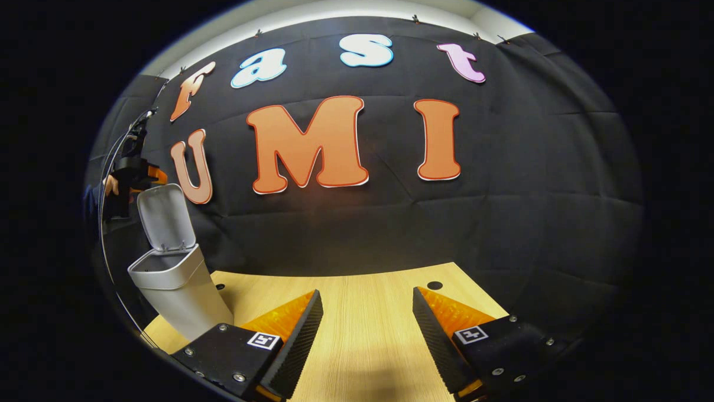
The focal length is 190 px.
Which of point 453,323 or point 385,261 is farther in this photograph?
point 385,261

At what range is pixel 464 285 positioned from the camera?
0.496m

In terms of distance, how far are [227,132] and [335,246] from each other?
0.608m

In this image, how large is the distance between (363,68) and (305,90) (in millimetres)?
216

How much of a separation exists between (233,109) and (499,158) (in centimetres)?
101.0

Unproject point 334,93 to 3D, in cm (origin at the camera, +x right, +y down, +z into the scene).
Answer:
(-7.1, -38.9, 51.2)

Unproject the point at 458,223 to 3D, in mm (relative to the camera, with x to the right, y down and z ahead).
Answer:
(372, 90, 616)

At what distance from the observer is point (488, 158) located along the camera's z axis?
0.562 m

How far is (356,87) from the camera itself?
1.674 ft

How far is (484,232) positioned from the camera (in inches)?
24.70

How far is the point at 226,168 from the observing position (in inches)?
21.18

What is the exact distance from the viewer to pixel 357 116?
0.525 m

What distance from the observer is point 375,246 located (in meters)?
0.624

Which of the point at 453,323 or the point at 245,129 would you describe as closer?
the point at 453,323

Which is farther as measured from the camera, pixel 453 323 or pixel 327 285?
pixel 327 285

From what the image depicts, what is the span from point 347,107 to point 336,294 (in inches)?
26.44

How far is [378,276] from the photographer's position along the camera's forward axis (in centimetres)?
63.4
